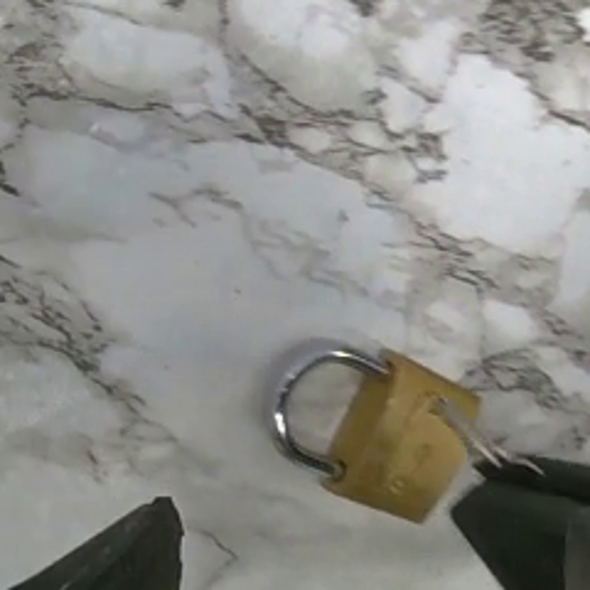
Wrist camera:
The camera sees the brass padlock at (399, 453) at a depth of 23.2 centimetres.
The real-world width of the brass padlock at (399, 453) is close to 3.6 centimetres.
